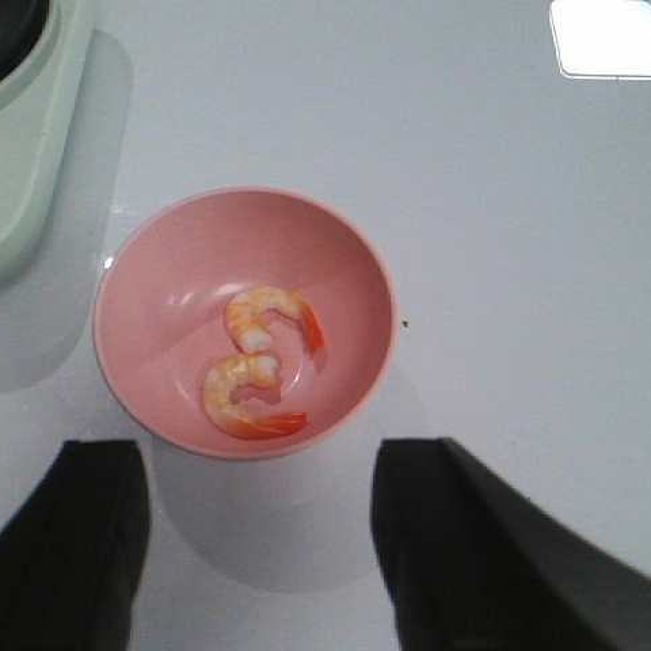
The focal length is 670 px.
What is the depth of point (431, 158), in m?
0.406
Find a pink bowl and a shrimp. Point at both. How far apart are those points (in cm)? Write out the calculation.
Pink bowl: pixel (223, 243), depth ≈ 33.9 cm
Shrimp: pixel (240, 369), depth ≈ 32.8 cm
Offset across the image ≈ 6.4 cm
Depth offset = 33.9 − 32.8 = 1.1 cm
Distance = √(offset across the image² + depth offset²) = √(6.4² + 1.1²) = 6.5 cm
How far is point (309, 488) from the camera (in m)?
0.318
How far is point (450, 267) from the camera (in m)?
0.370
